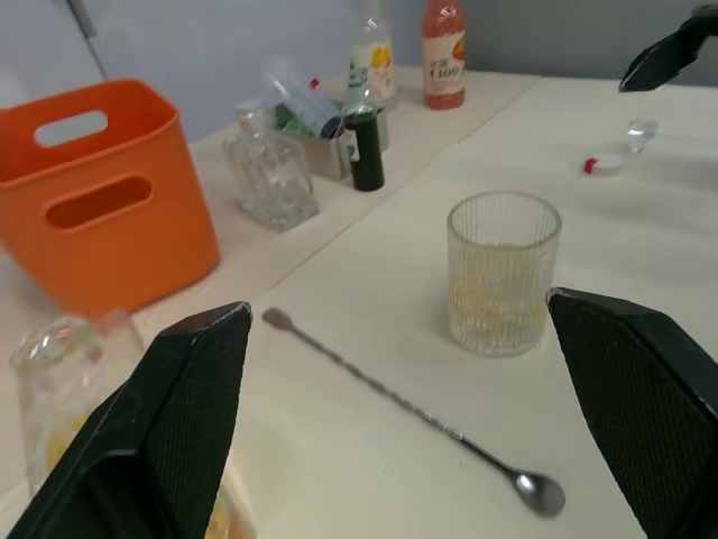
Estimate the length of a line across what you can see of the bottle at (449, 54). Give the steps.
Physical size ~ 6.1 cm
Opposite edges: (423, 55), (464, 54)
Size in the image = sqrt((464 - 423)**2 + (55 - 54)**2) = 41 px
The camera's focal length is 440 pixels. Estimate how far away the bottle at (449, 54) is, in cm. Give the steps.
Distance from the camera = focal length * physical size / size in the image = 440 * 6.1 / 41 = 65.5 cm
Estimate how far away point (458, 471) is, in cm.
24.9
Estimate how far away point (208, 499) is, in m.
0.074
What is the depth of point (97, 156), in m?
0.322
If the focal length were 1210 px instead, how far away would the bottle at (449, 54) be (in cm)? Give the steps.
Distance from the camera = focal length * physical size / size in the image = 1210 * 6.1 / 41 = 180.0 cm
